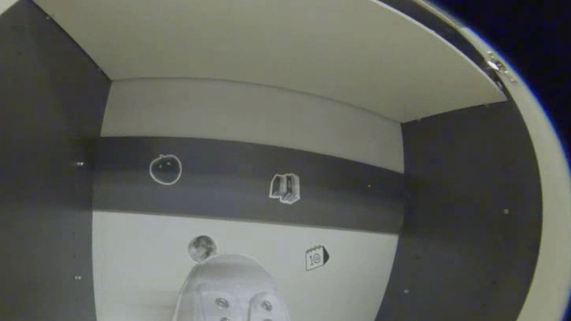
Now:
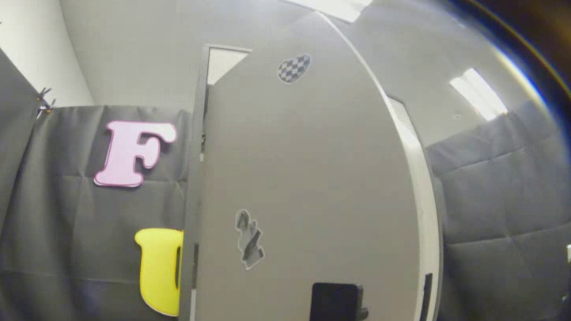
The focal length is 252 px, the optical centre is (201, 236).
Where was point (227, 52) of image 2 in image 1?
out of view
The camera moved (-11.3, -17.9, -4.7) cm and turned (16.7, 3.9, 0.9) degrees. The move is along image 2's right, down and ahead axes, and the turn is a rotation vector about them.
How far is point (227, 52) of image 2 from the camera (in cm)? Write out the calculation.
Match in image 1: out of view, so can't triangulate
Depth by eye ≈ 42.3 cm
